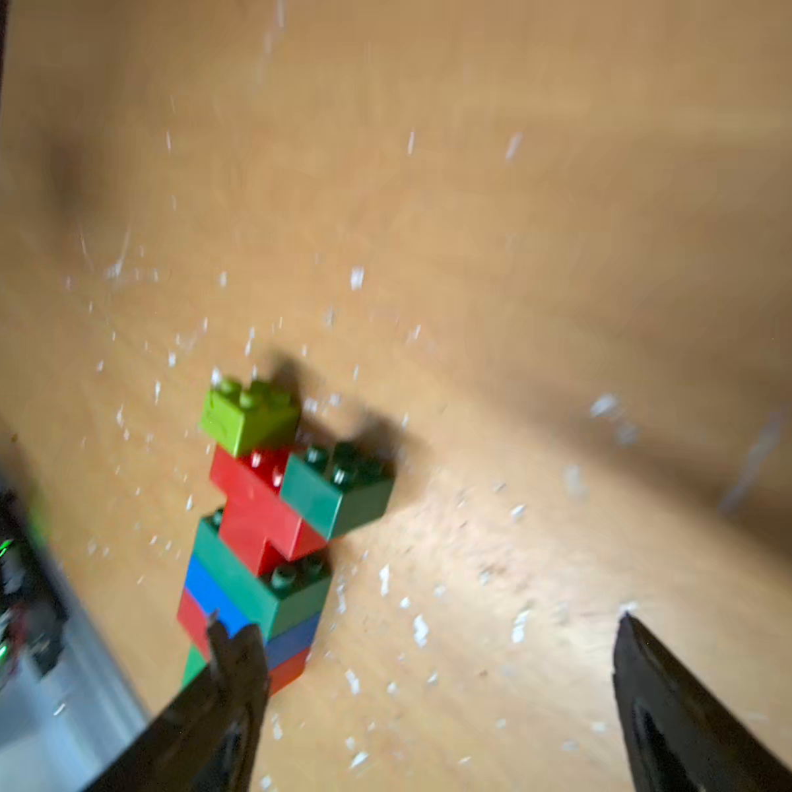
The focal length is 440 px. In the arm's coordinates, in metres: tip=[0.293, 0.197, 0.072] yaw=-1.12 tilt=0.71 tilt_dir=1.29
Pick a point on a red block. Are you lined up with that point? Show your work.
Red block: at (260, 542)
Going straight down, the gripper lands at: (535, 554)
Error right in the picture ≈ -0.112 m
Error up in the picture ≈ -0.010 m (as if seen from straight overhead; perspective puts the point's pixel above the landing spot)
Picture right, in the arm's axes = (cos(yaw), sin(yaw)) = (cos(-1.12), sin(-1.12)) = (0.436, -0.900)
Picture up, in the arm's axes = (-sin(yaw), cos(yaw)) = (0.900, 0.436)
Move = error right × picture right + error up × picture up = -0.112 × (0.436, -0.900) + (-0.010) × (0.900, 0.436) = (-0.058, 0.096) m
New position = tip + move = (0.293, 0.197) + (-0.058, 0.096) = (0.235, 0.293) m
Distance to move = √((-0.058)² + 0.096²) = 0.112 m
Lined up (within 0.02 m)? 0.112 ≥ 0.02, so no
